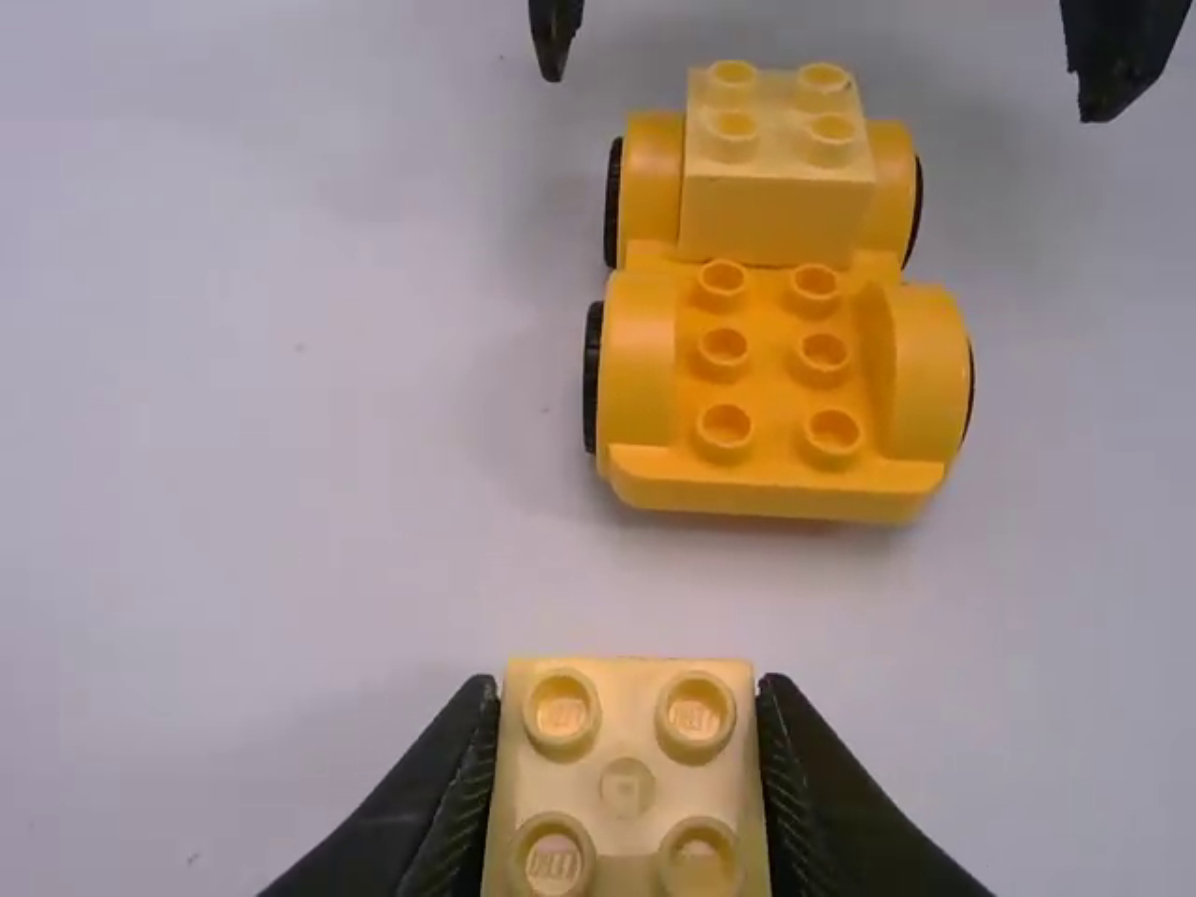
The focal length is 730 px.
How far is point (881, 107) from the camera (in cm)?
20.3
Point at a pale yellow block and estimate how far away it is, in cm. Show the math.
Position in the image: (776, 169)
Endpoints: (683, 160), (875, 168)
Span in pixels = sqrt((875 - 683)^2 + (168 - 160)^2) = 192 px
True span: about 3.2 cm
Depth = focal length * true span / span in pixels = 730 * 3.2 / 192 = 12.2 cm
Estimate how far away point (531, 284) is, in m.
0.16
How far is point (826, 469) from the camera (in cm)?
11.0
